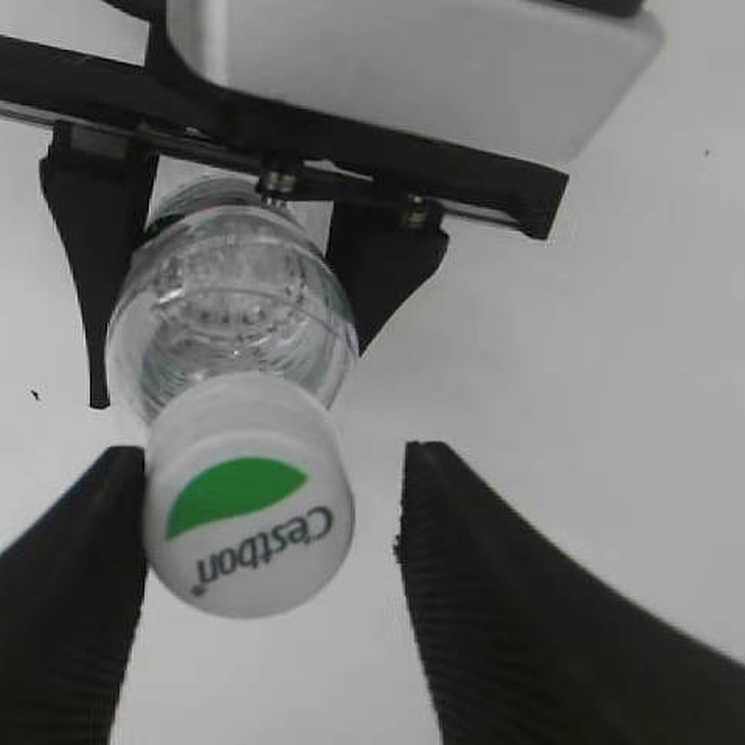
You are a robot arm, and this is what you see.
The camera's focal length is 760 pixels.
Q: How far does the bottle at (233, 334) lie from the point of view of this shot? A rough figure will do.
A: Maybe 16 centimetres.
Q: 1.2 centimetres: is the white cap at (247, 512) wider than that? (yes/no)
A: yes
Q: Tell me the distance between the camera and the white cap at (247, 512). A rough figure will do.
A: I'd estimate 11 centimetres.
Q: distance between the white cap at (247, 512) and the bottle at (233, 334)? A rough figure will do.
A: Around 6 centimetres, point to point.
